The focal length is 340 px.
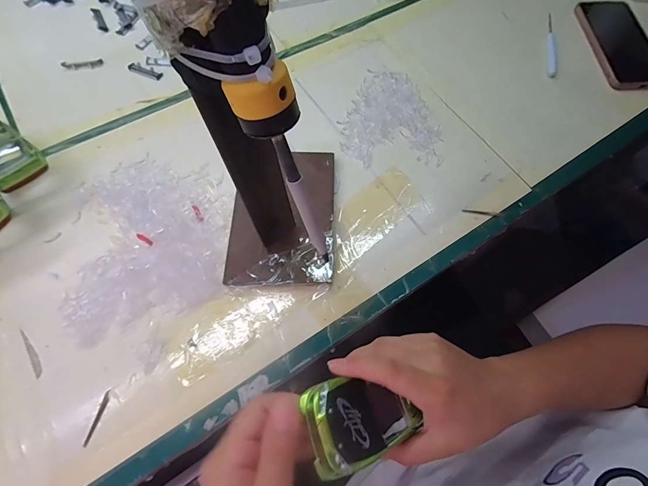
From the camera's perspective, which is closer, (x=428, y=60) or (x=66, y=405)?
(x=66, y=405)

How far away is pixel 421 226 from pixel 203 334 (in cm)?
23.2

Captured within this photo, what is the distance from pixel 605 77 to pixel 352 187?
1.247 feet

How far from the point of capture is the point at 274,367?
30.3cm

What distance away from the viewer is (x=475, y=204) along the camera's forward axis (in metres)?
0.356

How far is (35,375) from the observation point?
1.011ft

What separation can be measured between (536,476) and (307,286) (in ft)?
0.817

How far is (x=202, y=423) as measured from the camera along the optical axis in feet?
0.949

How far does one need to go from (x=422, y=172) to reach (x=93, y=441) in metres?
0.382

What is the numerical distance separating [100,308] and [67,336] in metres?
0.033

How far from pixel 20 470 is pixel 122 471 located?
2.93 inches

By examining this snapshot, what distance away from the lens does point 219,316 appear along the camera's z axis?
0.322 metres

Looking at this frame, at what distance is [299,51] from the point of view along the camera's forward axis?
45.9 centimetres

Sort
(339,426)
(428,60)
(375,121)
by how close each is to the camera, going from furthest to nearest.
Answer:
(428,60) > (375,121) > (339,426)

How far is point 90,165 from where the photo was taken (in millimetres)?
391

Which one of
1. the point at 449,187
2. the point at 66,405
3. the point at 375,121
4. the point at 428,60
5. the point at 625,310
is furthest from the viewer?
the point at 625,310

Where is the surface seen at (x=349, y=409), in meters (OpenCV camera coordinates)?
(0.016, 0.101, 0.208)

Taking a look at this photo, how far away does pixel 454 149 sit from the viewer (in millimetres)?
385

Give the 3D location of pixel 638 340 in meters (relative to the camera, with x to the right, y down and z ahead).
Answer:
(0.297, 0.092, 0.301)

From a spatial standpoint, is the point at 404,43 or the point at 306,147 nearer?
the point at 306,147

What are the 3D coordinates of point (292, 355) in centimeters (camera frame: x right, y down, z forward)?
(-2.6, 9.8, 30.5)

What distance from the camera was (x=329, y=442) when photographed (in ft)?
0.644

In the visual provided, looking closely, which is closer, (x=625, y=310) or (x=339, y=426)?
(x=339, y=426)
